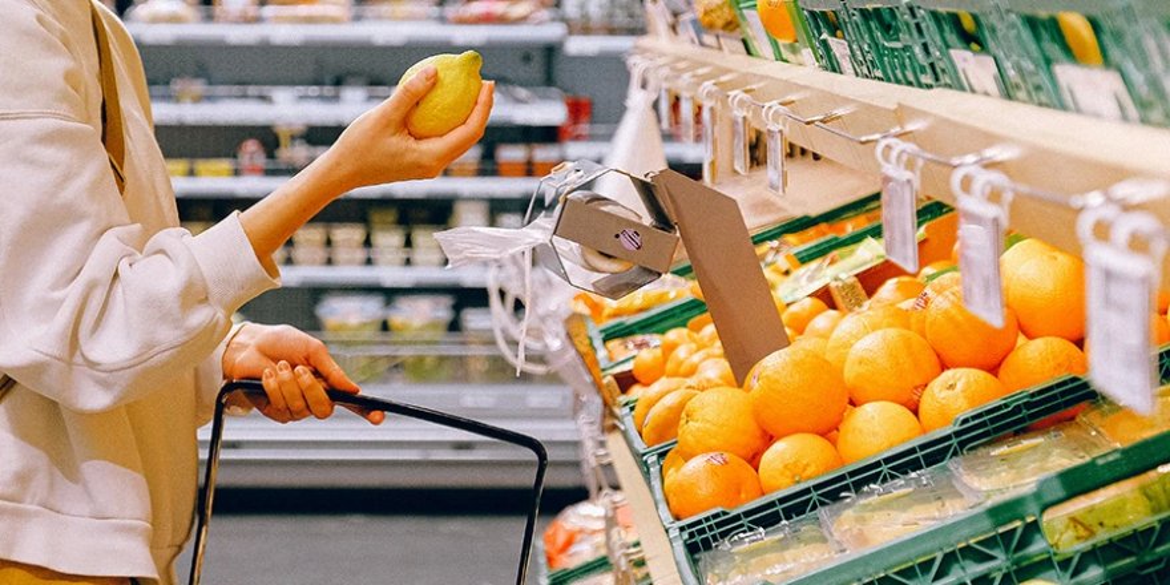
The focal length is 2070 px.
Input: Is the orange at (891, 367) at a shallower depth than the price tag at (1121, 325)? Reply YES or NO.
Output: NO
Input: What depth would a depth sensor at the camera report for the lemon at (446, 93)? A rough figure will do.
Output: It's about 1.7 m away.
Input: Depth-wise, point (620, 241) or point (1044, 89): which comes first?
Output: Closer: point (1044, 89)
